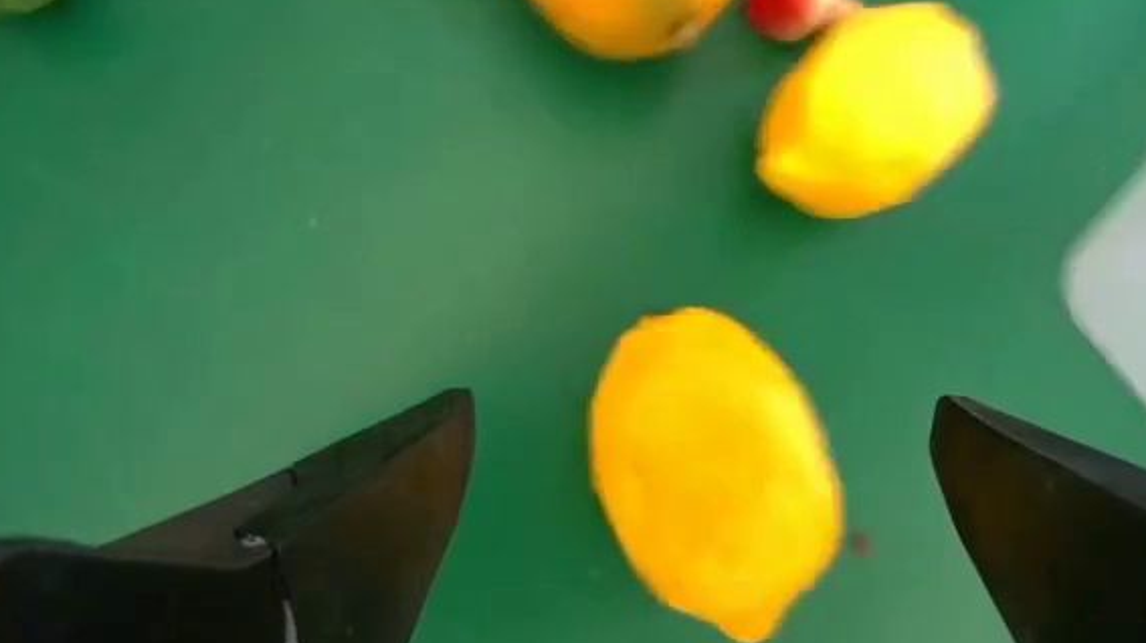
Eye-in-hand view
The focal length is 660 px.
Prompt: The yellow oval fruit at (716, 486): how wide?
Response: 0.049 meters

